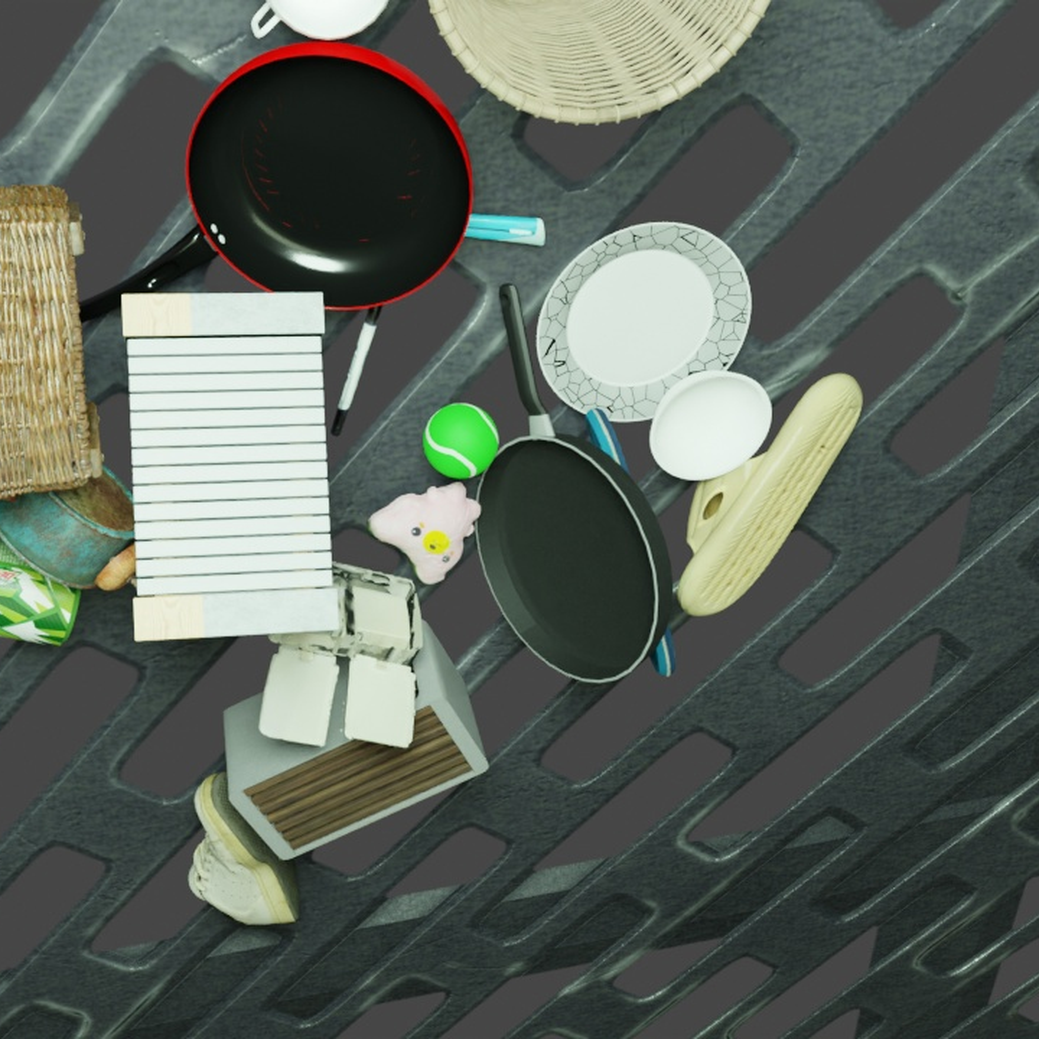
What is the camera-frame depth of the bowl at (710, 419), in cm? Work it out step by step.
Opposite edges: (650, 425), (771, 425)
True size parallel to the image plane ≈ 10.7 cm
Apparent size = 771 - 650 = 121 px
Focal length ≈ 1320 px
Distance = focal length * true size / apparent size = 1320 * 10.7 / 121 = 116.7 cm
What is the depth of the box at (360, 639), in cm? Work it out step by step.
Opposite edges: (351, 565), (351, 740)
True size parallel to the image plane ≈ 15.8 cm
Apparent size = 740 - 565 = 175 px
Distance = focal length * true size / apparent size = 1320 * 15.8 / 175 = 119.2 cm
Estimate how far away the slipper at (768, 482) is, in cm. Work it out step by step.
Opposite edges: (843, 373), (684, 614)
True size parallel to the image plane ≈ 26.9 cm
Apparent size = sqrt((843 - 684)^2 + (614 - 373)^2) = 289 px
Distance = focal length * true size / apparent size = 1320 * 26.9 / 289 = 122.9 cm
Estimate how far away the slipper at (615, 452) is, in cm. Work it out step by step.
Opposite edges: (596, 408), (670, 676)
True size parallel to the image plane ≈ 25.7 cm
Apparent size = sqrt((670 - 596)^2 + (676 - 408)^2) = 278 px
Distance = focal length * true size / apparent size = 1320 * 25.7 / 278 = 122.0 cm
